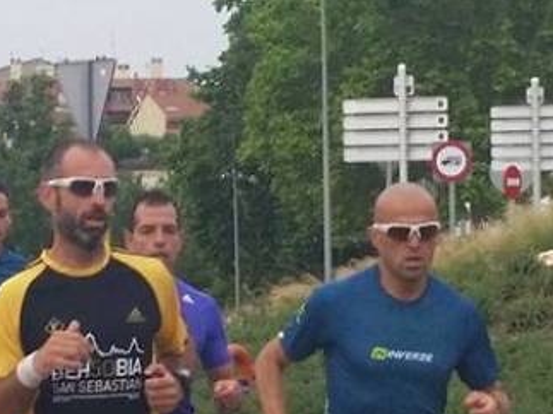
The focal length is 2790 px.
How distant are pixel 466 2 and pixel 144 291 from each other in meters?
58.1

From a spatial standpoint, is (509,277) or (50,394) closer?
(50,394)

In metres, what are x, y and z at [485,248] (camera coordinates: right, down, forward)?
(1.99, 0.40, 26.54)

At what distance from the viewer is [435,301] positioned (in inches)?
307

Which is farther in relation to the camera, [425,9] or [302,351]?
[425,9]

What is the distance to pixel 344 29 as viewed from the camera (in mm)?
68847

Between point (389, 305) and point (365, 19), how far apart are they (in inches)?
2326

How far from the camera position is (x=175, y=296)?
23.8 feet

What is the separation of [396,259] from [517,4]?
58.9 m

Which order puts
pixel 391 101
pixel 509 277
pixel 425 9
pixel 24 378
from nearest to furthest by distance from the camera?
pixel 24 378, pixel 509 277, pixel 391 101, pixel 425 9

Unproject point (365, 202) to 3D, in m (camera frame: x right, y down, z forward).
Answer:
(2.29, -0.11, 71.75)

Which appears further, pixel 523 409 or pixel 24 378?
pixel 523 409

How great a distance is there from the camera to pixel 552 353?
21261 mm

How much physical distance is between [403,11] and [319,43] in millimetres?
5463

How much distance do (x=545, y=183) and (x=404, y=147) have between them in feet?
61.6

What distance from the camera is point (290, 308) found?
26826 mm

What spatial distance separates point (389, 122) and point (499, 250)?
13908mm

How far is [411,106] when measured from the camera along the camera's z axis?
40.1 m

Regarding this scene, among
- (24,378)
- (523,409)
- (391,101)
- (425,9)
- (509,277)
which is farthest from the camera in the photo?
(425,9)

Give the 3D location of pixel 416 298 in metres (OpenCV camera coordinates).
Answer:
(0.39, 0.26, 7.78)

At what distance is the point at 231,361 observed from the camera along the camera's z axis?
852 cm

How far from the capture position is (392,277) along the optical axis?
779 cm

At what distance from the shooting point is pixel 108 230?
7.08 meters
